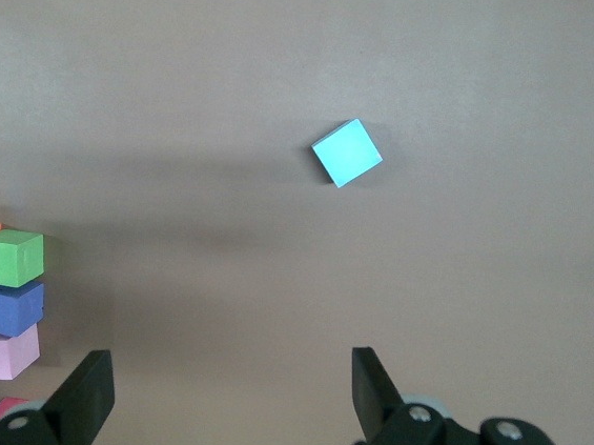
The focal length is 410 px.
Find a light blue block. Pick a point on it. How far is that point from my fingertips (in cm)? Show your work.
Where the fingertips would meet: pixel (233, 355), depth: about 16.4 cm
Light blue block: pixel (346, 154), depth: about 47.6 cm
Forward = object depth - fingertip depth = 47.6 - 16.4 = 31.2 cm
Right of the fingertips: about 11.2 cm
Down from the fingertips: about -12.1 cm
Total distance = sqrt(forward^2 + right^2 + down^2) = sqrt(31.2^2 + 11.2^2 + (-12.1)^2) = 35.3 cm
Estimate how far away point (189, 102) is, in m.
0.537
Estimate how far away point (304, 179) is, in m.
0.542
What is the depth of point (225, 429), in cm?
62.0
